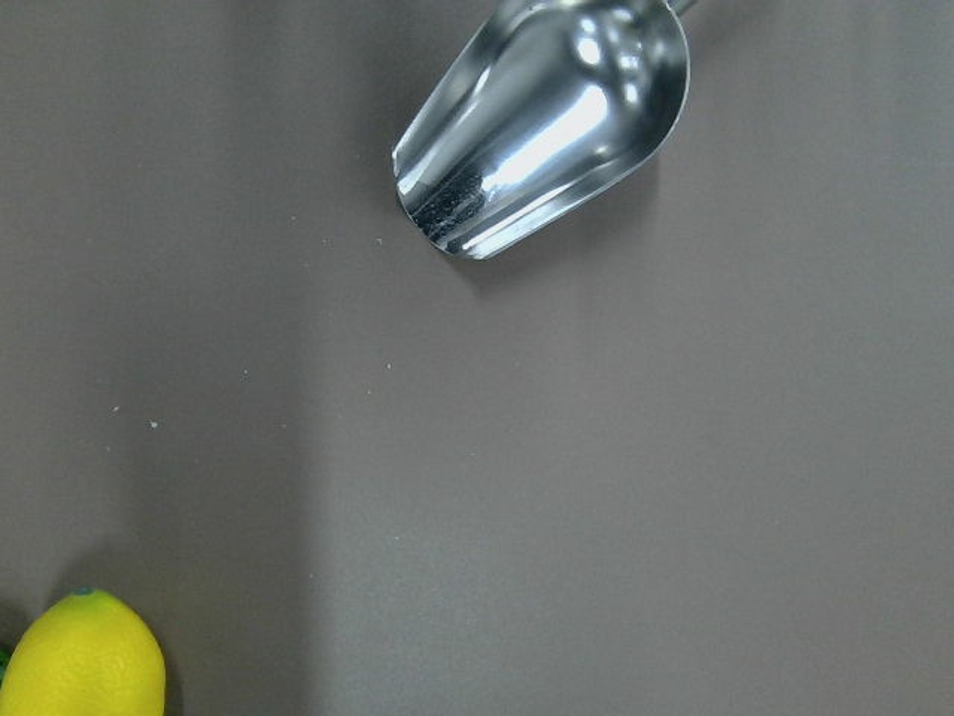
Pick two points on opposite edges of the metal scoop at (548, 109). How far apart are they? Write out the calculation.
Physical span ≈ 9.3 cm
Edges: (469, 43), (626, 174)
Span in the image = √((626 - 469)² + (174 - 43)²) = 204 px
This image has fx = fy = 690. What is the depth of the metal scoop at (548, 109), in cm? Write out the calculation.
Depth = focal length · physical span / span in the image = 690 · 9.3 / 204 = 31.5 cm
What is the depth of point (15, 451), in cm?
33.5
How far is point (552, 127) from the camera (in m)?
0.33
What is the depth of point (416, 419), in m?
0.35
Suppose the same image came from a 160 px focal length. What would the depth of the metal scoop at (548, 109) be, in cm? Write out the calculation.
Depth = focal length · physical span / span in the image = 160 · 9.3 / 204 = 7.3 cm
